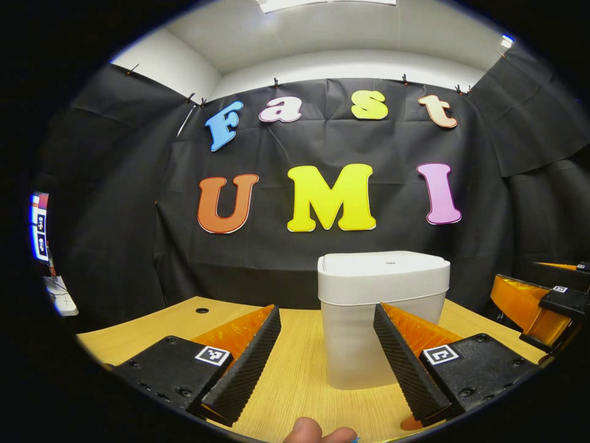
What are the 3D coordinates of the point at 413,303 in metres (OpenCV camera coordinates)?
(0.148, 0.121, 0.197)

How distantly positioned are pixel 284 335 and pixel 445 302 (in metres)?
0.570

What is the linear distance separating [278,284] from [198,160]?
767mm

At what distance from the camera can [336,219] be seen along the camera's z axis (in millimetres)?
724

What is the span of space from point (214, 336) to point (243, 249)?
67.6 cm

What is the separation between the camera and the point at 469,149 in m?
0.562

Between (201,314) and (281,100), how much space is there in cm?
111.6

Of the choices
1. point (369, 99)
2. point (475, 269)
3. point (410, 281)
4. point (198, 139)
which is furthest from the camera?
point (198, 139)

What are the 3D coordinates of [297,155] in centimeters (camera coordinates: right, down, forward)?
(0.3, -31.3, 79.0)

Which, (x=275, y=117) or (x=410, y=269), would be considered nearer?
(x=410, y=269)

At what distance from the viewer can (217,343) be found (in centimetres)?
8.4

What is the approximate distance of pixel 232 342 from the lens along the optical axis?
87mm

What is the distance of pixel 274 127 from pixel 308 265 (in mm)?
707

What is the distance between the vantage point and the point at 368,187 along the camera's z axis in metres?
0.708

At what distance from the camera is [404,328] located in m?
0.092

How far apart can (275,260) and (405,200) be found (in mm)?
555

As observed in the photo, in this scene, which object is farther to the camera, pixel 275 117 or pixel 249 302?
pixel 275 117

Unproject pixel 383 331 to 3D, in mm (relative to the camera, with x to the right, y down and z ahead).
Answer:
(57, 87, 104)

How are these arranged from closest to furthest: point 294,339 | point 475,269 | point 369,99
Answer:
point 294,339
point 475,269
point 369,99

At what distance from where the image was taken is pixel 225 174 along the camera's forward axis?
843 millimetres

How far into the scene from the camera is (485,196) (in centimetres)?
52.5

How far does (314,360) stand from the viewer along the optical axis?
1.103 ft

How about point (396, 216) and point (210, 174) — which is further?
point (210, 174)
